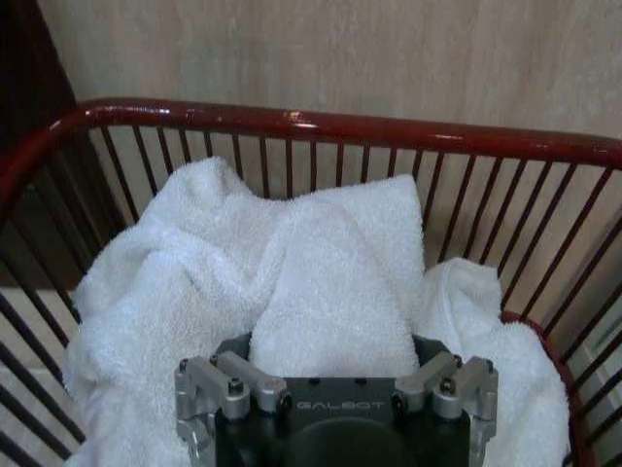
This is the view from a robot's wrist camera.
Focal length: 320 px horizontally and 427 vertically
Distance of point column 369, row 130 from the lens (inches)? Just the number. 9.1
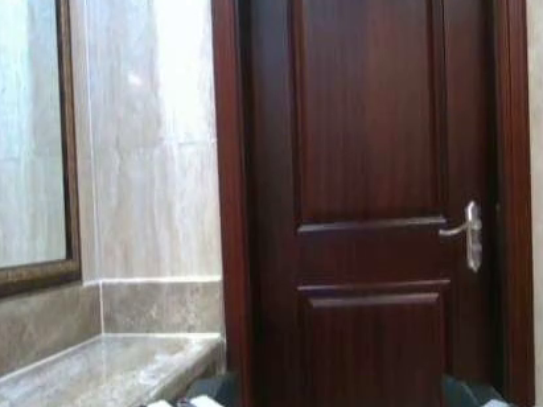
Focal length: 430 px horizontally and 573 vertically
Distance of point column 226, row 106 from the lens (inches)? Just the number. 47.7
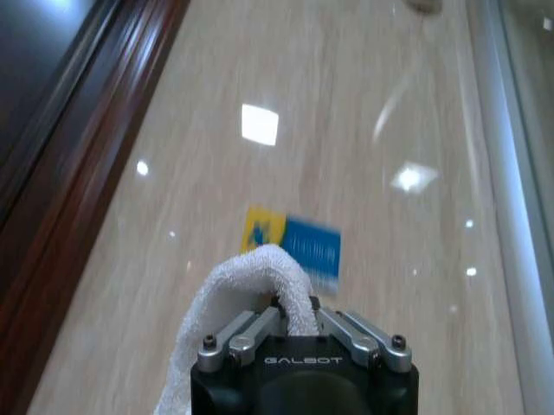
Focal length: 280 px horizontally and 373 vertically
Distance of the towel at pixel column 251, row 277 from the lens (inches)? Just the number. 7.2
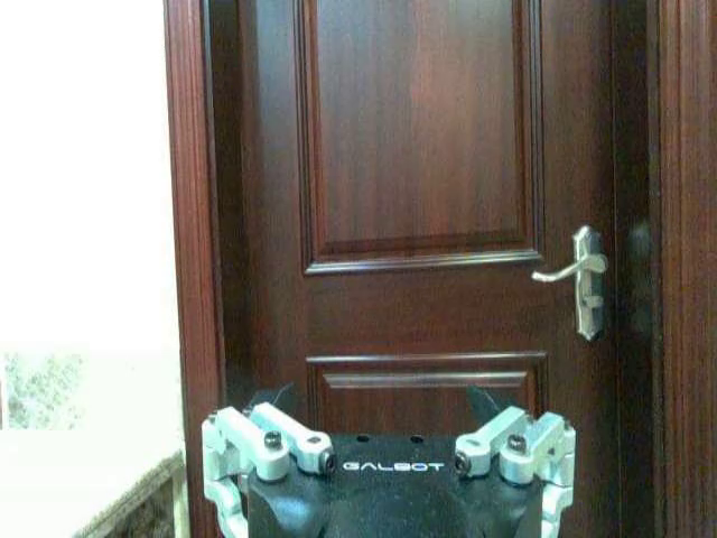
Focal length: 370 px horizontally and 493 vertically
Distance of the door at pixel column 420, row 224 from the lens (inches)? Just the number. 26.5
